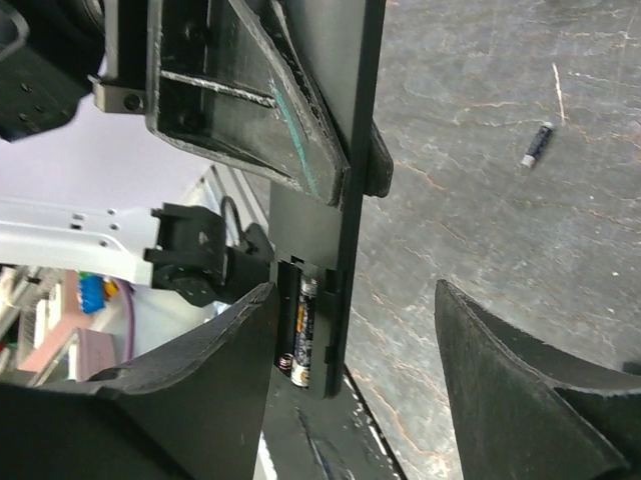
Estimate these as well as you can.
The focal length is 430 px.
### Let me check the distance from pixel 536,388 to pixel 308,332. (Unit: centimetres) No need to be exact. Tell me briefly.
Pixel 536,388 and pixel 308,332 sit about 10 cm from each other.

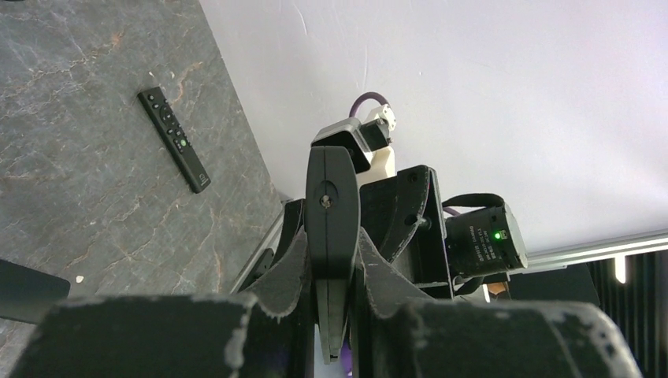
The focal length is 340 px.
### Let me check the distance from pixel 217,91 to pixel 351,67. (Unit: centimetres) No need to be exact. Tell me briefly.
Pixel 217,91 and pixel 351,67 sit about 28 cm from each other.

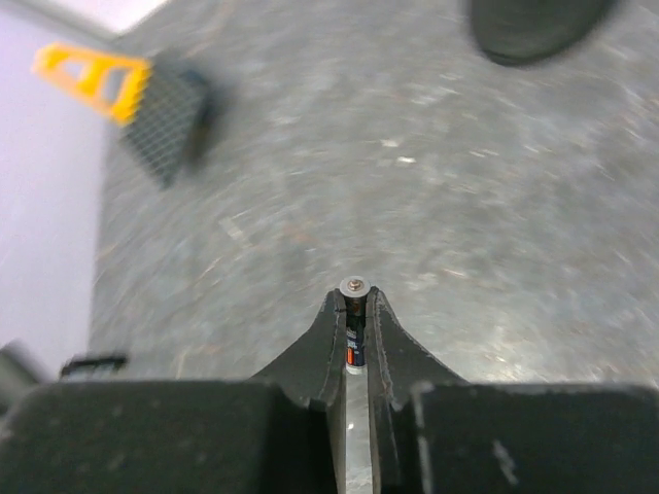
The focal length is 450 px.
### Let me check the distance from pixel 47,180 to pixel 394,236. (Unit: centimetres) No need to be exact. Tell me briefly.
Pixel 47,180 and pixel 394,236 sit about 65 cm from each other.

